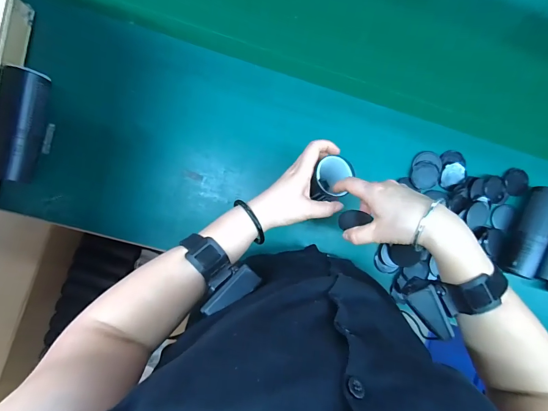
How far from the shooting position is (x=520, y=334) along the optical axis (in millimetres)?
273

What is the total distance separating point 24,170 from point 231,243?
0.388 meters

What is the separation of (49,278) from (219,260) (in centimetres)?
83.4

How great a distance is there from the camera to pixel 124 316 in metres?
0.304

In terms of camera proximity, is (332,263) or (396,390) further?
(332,263)

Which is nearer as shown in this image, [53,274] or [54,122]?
[54,122]

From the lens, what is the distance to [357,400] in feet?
0.546

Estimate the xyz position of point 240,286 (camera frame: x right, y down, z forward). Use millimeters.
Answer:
(-35, 91, 351)

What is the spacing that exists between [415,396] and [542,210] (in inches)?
21.09

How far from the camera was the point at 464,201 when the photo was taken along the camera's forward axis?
0.525 meters

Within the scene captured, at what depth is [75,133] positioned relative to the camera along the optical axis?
22.29 inches

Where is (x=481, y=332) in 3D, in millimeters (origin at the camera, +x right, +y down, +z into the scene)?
(214, 131, 296)

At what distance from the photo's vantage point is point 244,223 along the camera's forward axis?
14.68 inches

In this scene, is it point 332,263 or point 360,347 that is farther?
point 332,263

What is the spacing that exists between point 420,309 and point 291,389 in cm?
20.1

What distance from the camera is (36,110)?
21.44 inches

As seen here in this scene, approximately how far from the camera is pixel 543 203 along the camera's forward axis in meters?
0.522

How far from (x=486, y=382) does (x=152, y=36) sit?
0.696m

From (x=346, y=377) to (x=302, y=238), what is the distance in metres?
0.387

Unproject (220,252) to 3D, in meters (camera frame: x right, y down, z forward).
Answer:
(-0.057, 0.054, 0.351)

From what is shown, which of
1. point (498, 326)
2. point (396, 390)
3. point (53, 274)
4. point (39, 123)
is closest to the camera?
point (396, 390)

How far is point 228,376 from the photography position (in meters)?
0.170

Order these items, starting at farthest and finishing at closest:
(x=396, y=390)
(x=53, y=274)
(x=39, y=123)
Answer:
1. (x=53, y=274)
2. (x=39, y=123)
3. (x=396, y=390)
